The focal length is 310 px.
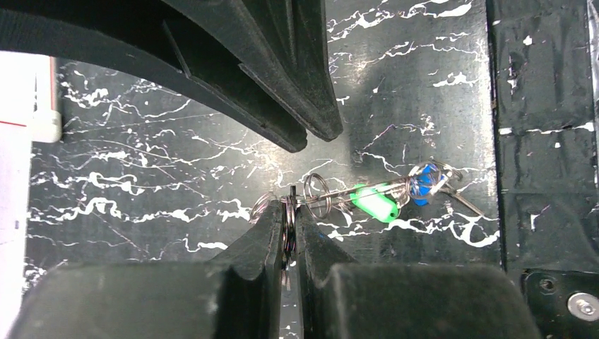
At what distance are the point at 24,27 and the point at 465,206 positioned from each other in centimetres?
29.4

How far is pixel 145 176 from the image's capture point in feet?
1.376

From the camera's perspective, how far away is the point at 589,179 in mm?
231

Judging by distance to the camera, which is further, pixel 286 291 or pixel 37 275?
pixel 37 275

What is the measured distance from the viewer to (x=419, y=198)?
27.7cm

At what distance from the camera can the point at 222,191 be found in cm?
36.6

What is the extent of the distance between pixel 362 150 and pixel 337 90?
68 mm

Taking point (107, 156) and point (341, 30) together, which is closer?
point (341, 30)

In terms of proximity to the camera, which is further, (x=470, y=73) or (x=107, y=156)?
(x=107, y=156)

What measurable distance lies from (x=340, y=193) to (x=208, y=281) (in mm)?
274

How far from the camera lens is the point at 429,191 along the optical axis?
0.898 ft

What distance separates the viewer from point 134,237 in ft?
1.378

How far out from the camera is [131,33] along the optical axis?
100 millimetres

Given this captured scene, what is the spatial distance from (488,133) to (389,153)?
0.273 feet

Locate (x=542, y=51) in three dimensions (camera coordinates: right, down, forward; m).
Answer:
(0.205, -0.099, 0.248)

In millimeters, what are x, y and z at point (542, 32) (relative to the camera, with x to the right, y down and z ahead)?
(205, -116, 249)

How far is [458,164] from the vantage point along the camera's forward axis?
10.50 inches
